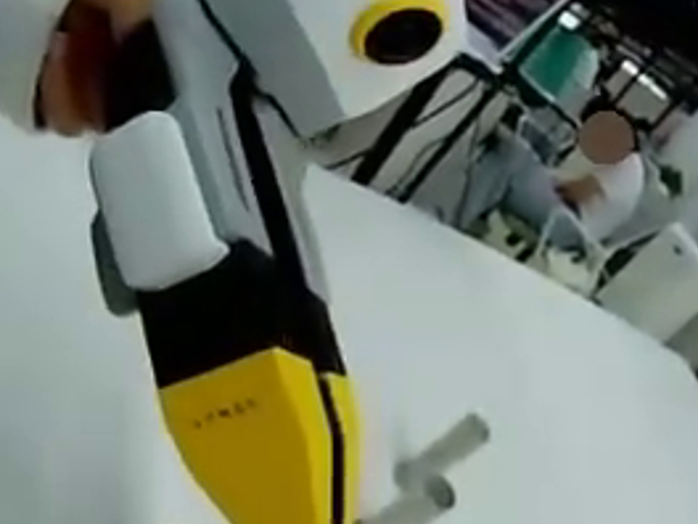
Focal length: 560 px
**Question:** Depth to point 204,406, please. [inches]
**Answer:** about 3.9 in

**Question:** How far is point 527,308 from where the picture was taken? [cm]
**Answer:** about 63.5 cm

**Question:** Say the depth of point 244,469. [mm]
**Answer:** about 98 mm

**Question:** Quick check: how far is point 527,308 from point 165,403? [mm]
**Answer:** about 588 mm

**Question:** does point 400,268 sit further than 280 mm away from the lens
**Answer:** yes

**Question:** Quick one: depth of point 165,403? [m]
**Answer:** about 0.100 m

